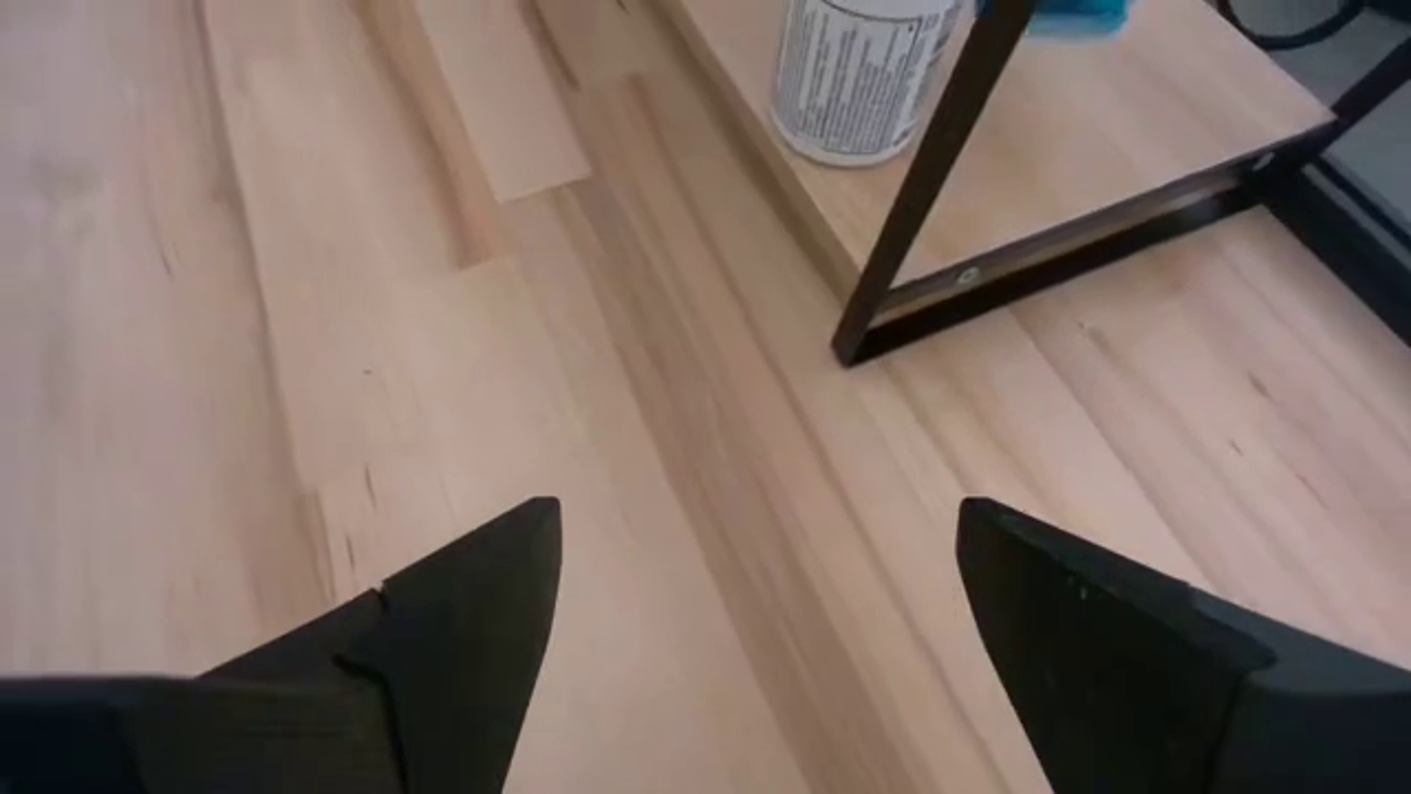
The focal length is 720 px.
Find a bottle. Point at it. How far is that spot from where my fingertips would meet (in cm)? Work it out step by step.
Where the fingertips would meet: pixel (769, 523), depth ≈ 10.9 cm
Bottle: pixel (860, 47), depth ≈ 20.1 cm
Ahead = object depth - fingertip depth = 20.1 - 10.9 = 9.2 cm
Right of the fingertips ≈ 3.5 cm
Down from the fingertips ≈ -11.8 cm
Distance = √(ahead² + right² + down²) = √(9.2² + 3.5² + (-11.8)²) = 15.4 cm
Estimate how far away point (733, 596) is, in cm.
22.0
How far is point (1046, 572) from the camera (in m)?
0.084
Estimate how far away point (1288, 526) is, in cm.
23.5
